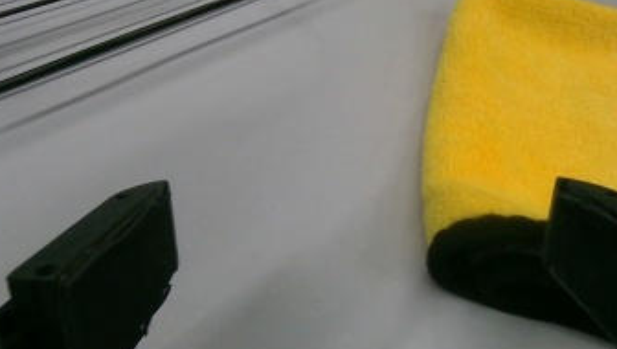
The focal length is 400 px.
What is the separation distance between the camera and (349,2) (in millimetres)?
257

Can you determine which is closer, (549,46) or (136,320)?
(136,320)

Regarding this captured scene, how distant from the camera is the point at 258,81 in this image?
0.204 meters

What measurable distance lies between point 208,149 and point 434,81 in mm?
118

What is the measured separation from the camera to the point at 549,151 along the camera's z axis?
0.174 metres

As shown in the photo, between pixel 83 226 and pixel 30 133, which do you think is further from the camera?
pixel 30 133

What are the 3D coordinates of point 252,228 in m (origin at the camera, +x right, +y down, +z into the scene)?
(-0.021, 0.021, 0.154)

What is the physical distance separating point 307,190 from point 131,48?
0.127 m

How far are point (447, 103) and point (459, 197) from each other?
0.056m

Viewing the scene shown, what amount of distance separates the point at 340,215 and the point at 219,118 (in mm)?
74

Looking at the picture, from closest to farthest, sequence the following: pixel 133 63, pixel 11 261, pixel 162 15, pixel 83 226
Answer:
pixel 83 226 → pixel 11 261 → pixel 133 63 → pixel 162 15

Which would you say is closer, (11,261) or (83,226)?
(83,226)

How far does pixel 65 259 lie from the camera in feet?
0.204

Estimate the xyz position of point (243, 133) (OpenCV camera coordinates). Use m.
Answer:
(-0.030, -0.019, 0.183)

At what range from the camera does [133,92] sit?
0.193 meters

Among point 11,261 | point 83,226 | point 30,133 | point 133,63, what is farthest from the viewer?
point 133,63

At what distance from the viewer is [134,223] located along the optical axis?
2.96 inches

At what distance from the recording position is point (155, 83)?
197 mm

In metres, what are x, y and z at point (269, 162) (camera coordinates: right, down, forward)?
(-0.017, -0.005, 0.174)

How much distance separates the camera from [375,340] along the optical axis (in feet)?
0.437

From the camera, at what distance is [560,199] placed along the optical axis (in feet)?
0.247

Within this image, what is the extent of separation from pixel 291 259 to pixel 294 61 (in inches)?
4.57

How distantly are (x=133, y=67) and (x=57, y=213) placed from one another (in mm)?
87
